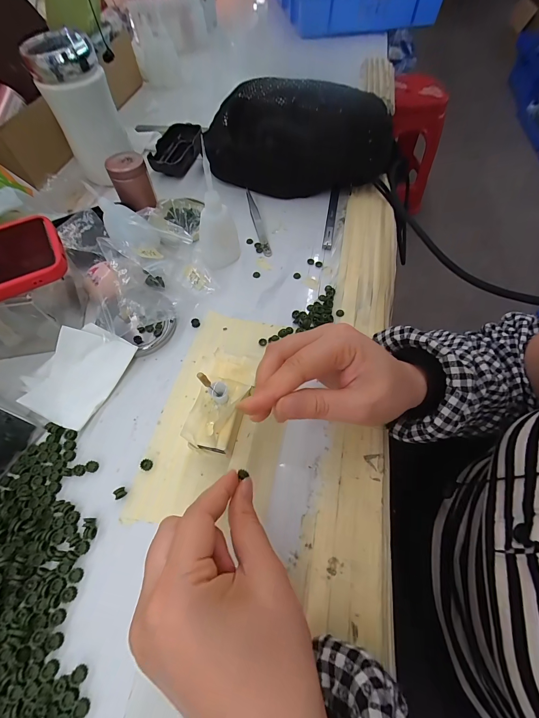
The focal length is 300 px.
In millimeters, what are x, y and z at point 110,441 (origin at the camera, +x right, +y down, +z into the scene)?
(-136, 71, 256)

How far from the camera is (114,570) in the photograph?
21.3 cm

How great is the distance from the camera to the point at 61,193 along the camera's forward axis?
42.8 cm

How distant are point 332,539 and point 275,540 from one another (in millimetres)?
42

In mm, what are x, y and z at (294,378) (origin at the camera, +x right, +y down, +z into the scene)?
(15, 12, 182)

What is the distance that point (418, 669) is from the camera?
0.342 m

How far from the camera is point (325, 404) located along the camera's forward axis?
0.184 metres

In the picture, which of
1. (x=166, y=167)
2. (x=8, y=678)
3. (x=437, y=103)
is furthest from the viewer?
(x=437, y=103)

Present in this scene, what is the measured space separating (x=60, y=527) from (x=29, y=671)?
7.7cm

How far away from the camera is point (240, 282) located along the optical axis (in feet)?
1.121

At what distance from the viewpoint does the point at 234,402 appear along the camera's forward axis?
23.7 centimetres

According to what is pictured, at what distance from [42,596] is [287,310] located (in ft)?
0.979

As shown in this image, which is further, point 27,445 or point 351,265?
point 351,265

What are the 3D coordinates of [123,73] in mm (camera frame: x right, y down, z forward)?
(-273, -535, 559)

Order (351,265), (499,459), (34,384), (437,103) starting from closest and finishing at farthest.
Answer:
(499,459) → (34,384) → (351,265) → (437,103)

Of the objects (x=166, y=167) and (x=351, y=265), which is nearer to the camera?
(x=351, y=265)

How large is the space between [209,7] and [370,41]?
41.4 cm

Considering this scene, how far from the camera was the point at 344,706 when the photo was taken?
0.441 ft

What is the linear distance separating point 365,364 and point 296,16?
100.2 cm

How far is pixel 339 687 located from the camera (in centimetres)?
14.1

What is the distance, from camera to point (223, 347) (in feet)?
0.991

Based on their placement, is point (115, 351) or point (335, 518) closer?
point (335, 518)

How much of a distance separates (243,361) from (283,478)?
0.100 metres
